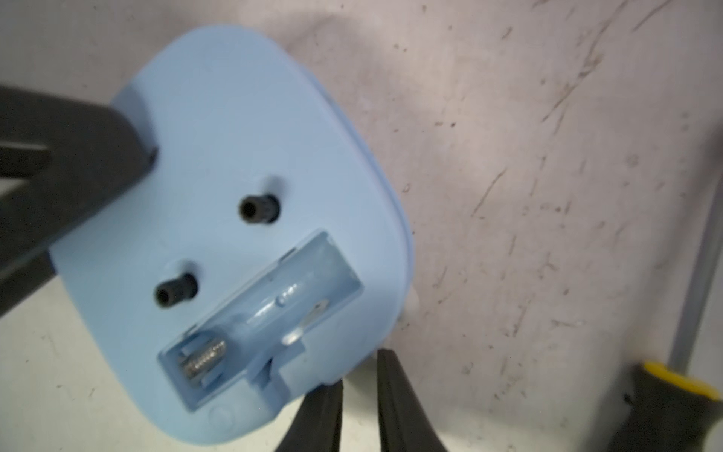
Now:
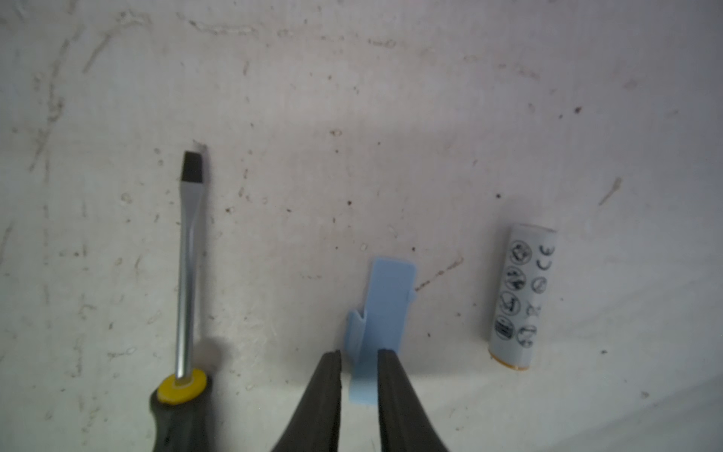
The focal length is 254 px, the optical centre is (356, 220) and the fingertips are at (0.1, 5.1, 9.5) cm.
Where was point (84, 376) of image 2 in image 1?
[518, 338]
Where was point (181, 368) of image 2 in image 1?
[667, 356]
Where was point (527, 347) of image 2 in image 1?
out of view
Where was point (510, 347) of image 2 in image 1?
out of view
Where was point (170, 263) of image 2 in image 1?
[658, 236]
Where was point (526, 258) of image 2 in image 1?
out of view
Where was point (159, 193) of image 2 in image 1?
[672, 160]
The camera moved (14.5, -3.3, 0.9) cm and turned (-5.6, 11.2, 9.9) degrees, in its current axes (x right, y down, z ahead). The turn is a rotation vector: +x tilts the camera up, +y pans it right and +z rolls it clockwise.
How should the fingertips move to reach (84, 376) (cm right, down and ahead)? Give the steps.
Same point in image 1: (518, 338)
Lens distortion: small
Without the rotation = (518, 338) rotated by (5.6, -11.2, -9.9) degrees = (464, 278)
Shift in x = 464 − 84 = 380 px
Pixels from centre = 464 − 356 = 108 px
Depth = (focal length × move right − pixels from centre × move ahead) / shift = (254 × 14.5 − 108 × 0.9) / 380 = (3683 − 97.2) / 380 = 3585.8 / 380 = 9.4 cm
Right of the camera ≈ -10.1 cm
Down from the camera ≈ 5.4 cm
From the fingertips = (right, down, depth) − fingertips = (-10.1, 5.4, 9.4) − (0.1, 5.1, 9.5) = (-10.2, 0.3, -0.1) cm
Between the fingers? no
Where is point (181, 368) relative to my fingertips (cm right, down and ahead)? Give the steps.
Same point in image 1: (667, 356)
Lens distortion: small
Without the rotation = (667, 356) rotated by (5.6, -11.2, -9.9) degrees = (571, 265)
Shift in x = 571 − 181 = 390 px
Pixels from centre = 571 − 356 = 215 px
Depth = (focal length × move right − pixels from centre × move ahead) / shift = (254 × 14.5 − 215 × 0.9) / 390 = (3683 − 193.5) / 390 = 3489.5 / 390 = 8.9 cm
Right of the camera ≈ -6.2 cm
Down from the camera ≈ 4.9 cm
From the fingertips = (right, down, depth) − fingertips = (-6.2, 4.9, 8.9) − (0.1, 5.1, 9.5) = (-6.3, -0.2, -0.6) cm
Between the fingers? no
